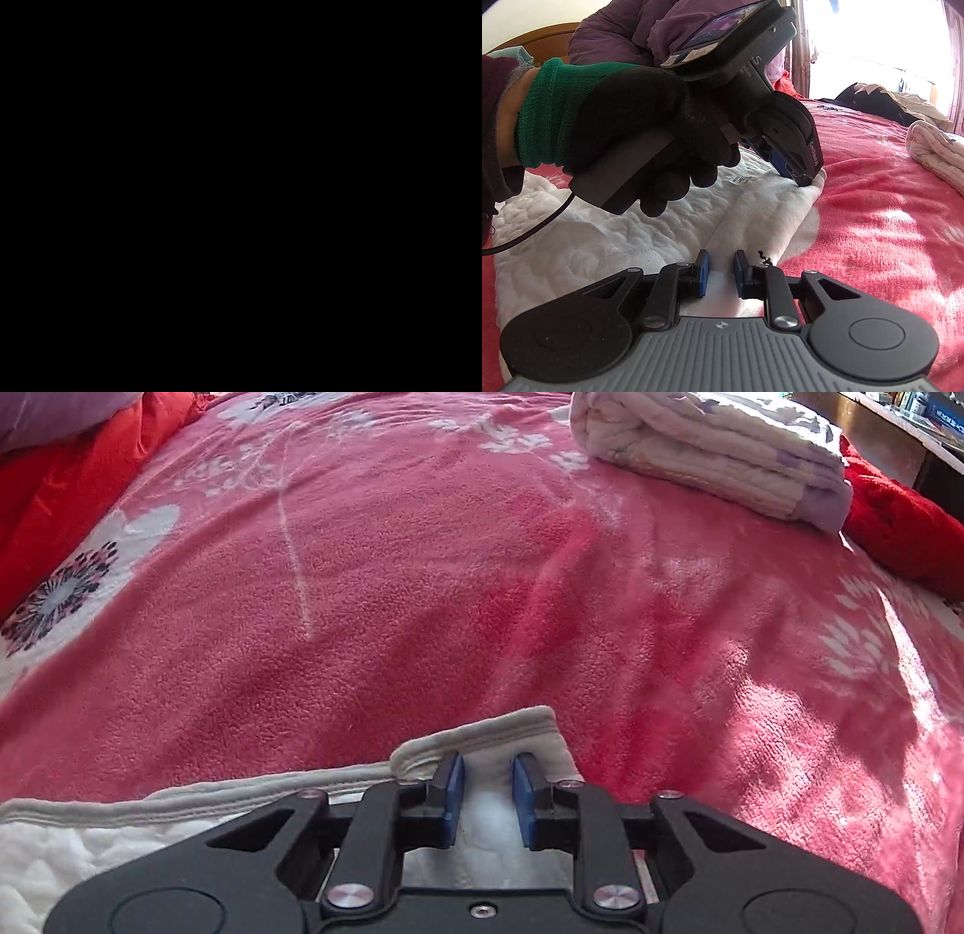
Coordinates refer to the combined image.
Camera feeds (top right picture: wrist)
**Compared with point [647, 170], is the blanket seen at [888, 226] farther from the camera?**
yes

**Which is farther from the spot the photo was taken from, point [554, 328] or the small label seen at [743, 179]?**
the small label seen at [743, 179]

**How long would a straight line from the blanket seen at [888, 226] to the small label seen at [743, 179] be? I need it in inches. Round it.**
6 inches

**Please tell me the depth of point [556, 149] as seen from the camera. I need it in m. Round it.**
0.11 meters

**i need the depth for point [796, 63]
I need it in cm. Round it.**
166 centimeters

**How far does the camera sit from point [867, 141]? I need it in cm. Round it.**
36 centimeters

